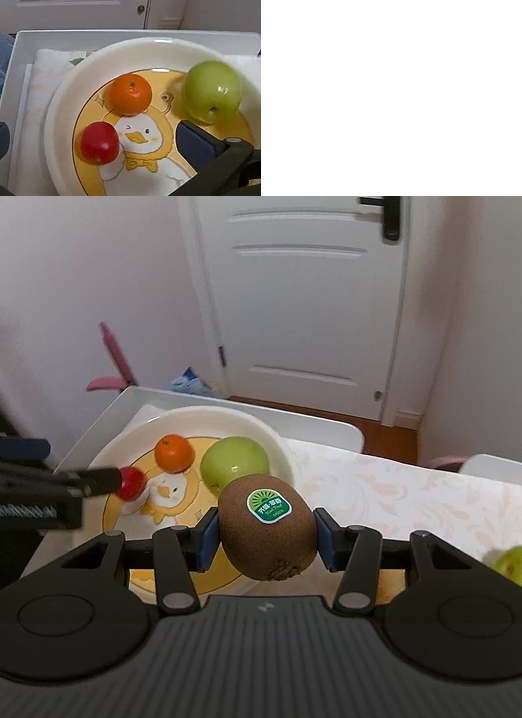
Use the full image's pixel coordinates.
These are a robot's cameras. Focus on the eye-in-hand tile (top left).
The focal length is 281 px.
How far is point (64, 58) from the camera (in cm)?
27.7
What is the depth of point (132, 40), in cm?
26.2
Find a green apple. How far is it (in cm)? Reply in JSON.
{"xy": [213, 92], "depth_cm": 20.6}
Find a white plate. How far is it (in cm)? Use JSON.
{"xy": [58, 101], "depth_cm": 21.6}
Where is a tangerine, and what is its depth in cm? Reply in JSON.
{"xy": [129, 94], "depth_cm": 22.5}
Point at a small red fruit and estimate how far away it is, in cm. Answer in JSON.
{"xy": [99, 143], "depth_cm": 19.8}
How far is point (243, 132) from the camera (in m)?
0.23
